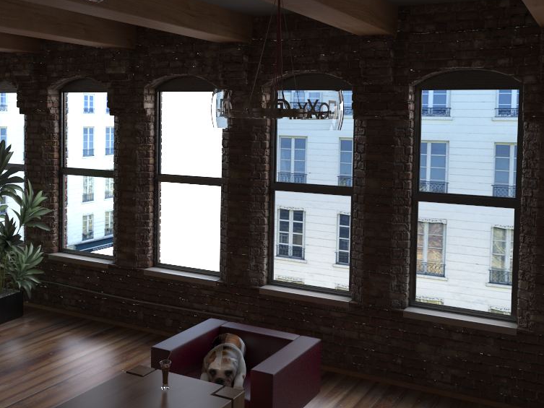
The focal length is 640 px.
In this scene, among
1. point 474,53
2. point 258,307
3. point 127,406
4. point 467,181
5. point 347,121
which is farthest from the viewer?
point 258,307

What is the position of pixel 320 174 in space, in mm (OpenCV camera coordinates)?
(475, -292, 6291)

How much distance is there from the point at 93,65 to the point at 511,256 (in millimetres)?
4849

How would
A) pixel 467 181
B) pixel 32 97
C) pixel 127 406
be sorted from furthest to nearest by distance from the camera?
pixel 32 97
pixel 467 181
pixel 127 406

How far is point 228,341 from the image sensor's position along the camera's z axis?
520cm

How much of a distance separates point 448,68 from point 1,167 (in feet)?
16.2

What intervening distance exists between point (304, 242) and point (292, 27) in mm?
2119

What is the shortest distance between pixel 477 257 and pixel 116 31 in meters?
4.22

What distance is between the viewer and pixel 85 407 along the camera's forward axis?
4.11m

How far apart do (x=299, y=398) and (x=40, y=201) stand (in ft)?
13.2

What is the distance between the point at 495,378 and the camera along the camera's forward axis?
5.54m

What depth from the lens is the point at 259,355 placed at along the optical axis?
5.39m

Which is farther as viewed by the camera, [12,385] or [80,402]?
[12,385]

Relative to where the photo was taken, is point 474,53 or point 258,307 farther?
point 258,307

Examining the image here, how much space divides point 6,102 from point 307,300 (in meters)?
4.83

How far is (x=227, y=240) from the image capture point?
261 inches

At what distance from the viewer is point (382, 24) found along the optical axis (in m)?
5.17

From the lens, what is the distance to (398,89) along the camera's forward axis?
18.4 feet

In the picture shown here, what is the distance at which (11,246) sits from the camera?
7.15 m

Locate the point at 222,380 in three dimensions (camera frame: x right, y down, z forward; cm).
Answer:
(-36, 127, 477)

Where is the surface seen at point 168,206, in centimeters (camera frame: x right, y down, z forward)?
(-115, 2, 716)

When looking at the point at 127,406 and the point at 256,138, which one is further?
the point at 256,138

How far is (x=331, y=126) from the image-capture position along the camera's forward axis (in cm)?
364
